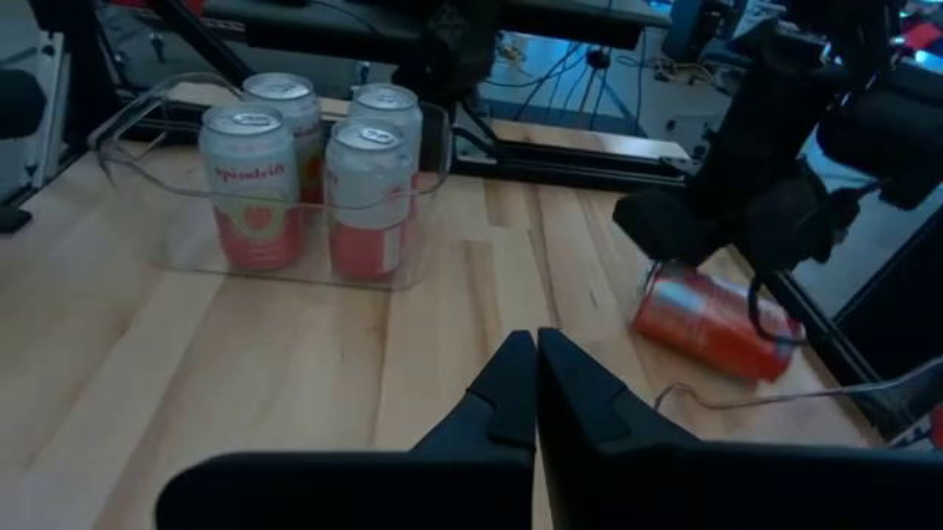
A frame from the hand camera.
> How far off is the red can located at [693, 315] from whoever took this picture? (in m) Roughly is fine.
Around 0.38 meters.
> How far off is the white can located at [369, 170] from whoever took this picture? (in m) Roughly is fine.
Around 0.33 meters.
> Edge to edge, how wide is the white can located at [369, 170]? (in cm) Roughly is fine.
That'd be about 6 centimeters.
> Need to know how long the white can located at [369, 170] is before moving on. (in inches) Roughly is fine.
It's 5 inches long.
